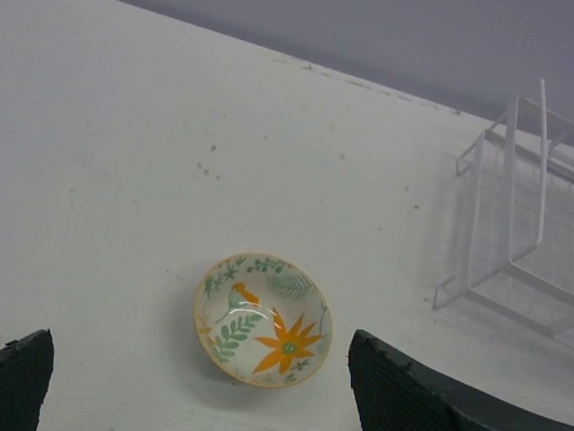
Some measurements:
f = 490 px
The approach depth from the fingertips to the leaf-patterned bowl at <262, 317> is about 20.0cm.
The lateral offset of the leaf-patterned bowl at <262, 317> from the gripper fingertips is 4.7cm right.
